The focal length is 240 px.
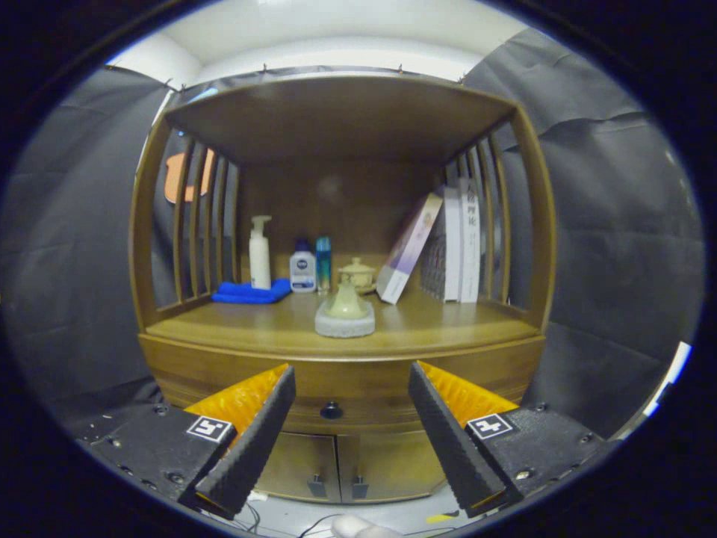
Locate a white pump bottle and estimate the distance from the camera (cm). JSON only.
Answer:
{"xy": [260, 255], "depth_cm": 50.0}

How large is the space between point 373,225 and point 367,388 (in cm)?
44.3

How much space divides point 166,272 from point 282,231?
73.7 cm

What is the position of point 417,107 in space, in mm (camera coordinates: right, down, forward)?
(96, -298, 301)

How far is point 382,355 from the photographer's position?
23.8 cm

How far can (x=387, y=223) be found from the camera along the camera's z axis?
58.8cm

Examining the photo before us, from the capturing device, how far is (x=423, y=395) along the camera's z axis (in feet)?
0.370

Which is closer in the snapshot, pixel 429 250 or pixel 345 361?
pixel 345 361

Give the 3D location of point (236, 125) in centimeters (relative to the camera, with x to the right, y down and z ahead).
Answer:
(-21.1, -29.6, 32.0)

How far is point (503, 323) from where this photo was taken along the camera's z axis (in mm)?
293

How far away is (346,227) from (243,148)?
0.327 m

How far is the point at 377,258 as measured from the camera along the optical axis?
0.592 metres

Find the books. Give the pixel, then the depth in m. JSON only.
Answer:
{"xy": [453, 246], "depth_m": 0.427}

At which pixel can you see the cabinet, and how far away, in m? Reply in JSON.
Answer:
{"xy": [343, 376], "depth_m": 0.234}

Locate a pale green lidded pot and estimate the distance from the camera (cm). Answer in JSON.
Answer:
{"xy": [346, 303], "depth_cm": 28.7}

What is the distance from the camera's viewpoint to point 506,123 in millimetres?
285

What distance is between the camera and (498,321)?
304 millimetres

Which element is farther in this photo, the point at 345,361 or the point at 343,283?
the point at 343,283

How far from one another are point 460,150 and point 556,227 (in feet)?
1.092

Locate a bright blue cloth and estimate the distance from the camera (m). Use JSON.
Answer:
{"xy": [249, 293], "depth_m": 0.439}

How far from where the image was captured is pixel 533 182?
252mm

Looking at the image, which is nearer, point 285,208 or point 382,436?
point 382,436

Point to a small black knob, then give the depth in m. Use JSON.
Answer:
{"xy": [332, 409], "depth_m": 0.230}
